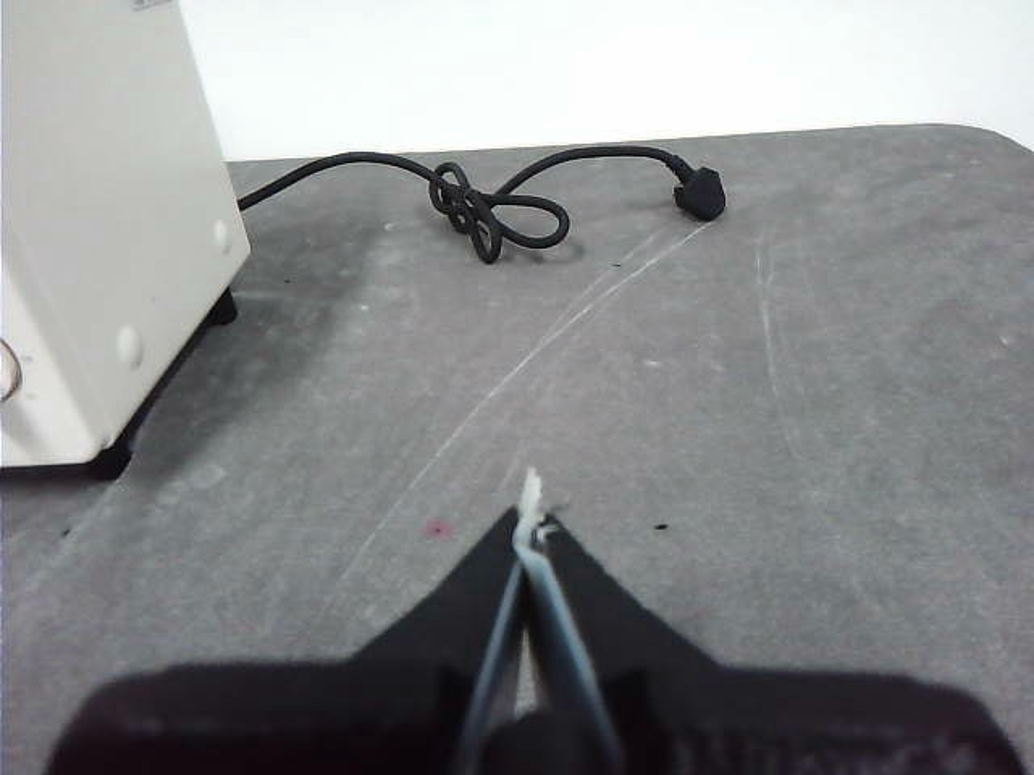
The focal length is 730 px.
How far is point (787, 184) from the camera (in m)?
0.581
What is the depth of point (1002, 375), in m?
0.353
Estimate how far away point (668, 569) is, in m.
0.268
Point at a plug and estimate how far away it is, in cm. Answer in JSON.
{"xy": [701, 196], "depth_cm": 51.6}
